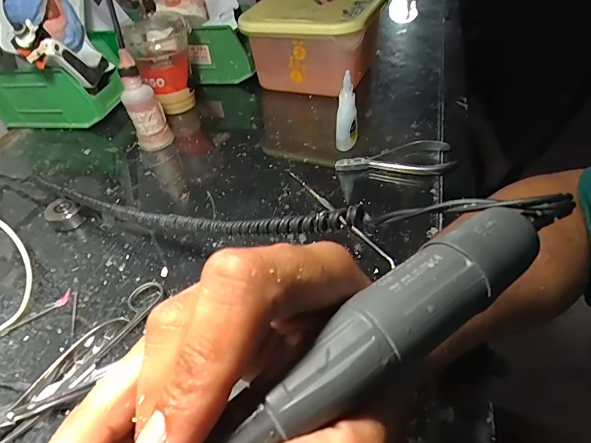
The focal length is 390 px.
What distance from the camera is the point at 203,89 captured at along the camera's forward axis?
2.093 feet

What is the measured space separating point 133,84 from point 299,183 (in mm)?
227

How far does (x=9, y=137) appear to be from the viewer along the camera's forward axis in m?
0.565

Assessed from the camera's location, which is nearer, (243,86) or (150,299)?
(150,299)

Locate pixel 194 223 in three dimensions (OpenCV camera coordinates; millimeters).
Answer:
(-75, 2, 288)

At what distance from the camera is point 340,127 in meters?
0.436

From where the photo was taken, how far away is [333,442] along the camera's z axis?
94 mm

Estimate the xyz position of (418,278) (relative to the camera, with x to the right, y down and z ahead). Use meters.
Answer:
(0.038, 0.018, 0.121)

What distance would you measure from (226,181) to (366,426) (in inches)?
14.01

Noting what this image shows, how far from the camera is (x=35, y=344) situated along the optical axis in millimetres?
305

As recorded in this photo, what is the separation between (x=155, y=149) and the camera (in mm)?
496

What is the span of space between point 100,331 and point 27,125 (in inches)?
17.10

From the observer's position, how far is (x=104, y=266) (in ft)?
1.181

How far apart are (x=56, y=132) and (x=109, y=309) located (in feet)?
1.227

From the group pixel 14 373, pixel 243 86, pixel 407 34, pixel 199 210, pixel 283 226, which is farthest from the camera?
pixel 407 34

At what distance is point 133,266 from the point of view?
0.358 metres

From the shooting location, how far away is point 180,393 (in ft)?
0.294

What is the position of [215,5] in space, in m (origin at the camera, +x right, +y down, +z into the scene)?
(-0.130, -0.349, 0.631)

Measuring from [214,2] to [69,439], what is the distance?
0.674 meters

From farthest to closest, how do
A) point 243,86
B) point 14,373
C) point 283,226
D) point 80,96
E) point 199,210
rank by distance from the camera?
point 243,86
point 80,96
point 199,210
point 14,373
point 283,226

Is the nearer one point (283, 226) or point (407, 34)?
point (283, 226)

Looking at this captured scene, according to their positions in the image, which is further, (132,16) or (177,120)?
(132,16)

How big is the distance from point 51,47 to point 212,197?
257mm
